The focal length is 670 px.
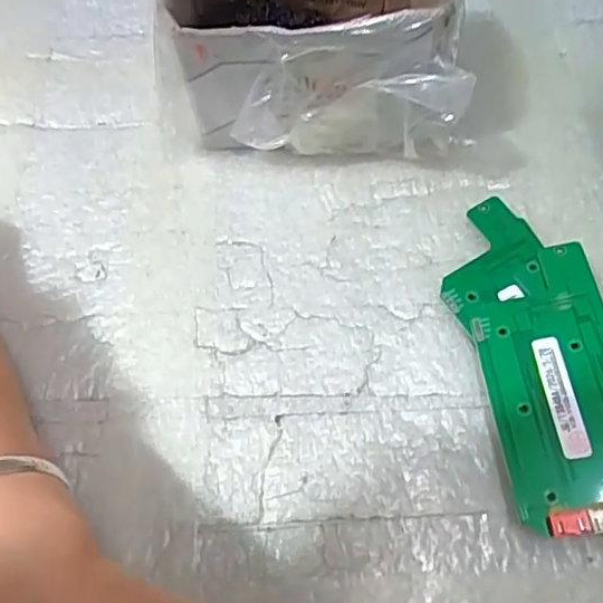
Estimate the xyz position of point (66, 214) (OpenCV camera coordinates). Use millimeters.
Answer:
(-113, -42, 321)

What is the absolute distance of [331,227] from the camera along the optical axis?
0.316 metres

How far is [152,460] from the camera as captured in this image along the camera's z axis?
272 mm

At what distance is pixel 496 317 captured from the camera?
28.8cm

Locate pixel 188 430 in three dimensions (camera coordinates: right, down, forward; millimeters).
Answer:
(-46, 52, 276)

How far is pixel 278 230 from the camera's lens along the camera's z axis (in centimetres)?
31.7

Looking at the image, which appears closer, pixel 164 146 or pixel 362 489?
pixel 362 489

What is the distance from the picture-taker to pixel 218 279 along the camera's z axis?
30.5cm

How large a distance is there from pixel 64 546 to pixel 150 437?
9.7 centimetres

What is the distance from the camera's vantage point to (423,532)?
0.260 metres

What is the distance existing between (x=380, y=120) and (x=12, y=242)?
18.1 centimetres

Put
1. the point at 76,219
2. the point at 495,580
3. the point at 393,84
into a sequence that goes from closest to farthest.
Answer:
the point at 495,580
the point at 393,84
the point at 76,219

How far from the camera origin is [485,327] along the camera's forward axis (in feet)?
0.937

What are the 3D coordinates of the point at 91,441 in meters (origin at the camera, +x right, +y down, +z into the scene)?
(-0.086, 0.057, 0.278)

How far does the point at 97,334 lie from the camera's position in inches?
11.64

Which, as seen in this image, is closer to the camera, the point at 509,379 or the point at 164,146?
the point at 509,379

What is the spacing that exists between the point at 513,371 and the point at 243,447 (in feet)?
0.373

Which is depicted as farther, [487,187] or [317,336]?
[487,187]

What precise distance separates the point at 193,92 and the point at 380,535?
0.673 ft

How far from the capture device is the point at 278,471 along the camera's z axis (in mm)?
270

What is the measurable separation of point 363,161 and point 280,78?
64mm

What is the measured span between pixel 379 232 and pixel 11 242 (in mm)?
172

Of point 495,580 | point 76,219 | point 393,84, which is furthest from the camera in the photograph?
point 76,219
